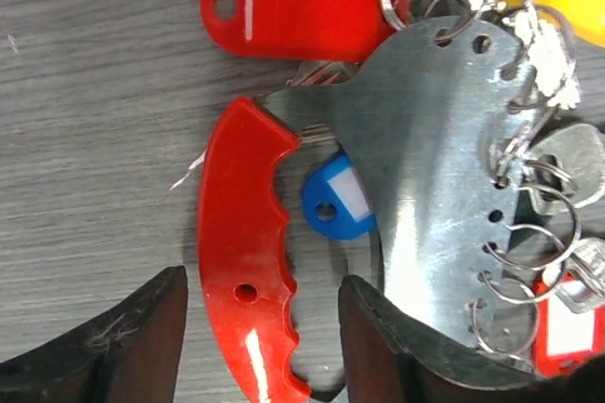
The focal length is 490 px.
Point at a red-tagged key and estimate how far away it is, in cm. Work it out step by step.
Location: (269, 6)
Edges: (201, 4), (381, 13)
Size in pixels = sqrt((381 - 201)**2 + (13 - 4)**2) = 180 px
Physical size ~ 4.2 cm
Depth = focal length * physical size / size in pixels = 490 * 4.2 / 180 = 11.4 cm
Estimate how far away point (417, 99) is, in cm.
11.9
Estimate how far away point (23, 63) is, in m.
0.13
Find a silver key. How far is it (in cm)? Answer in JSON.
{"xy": [586, 153], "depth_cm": 12.7}
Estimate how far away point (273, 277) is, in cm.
14.6
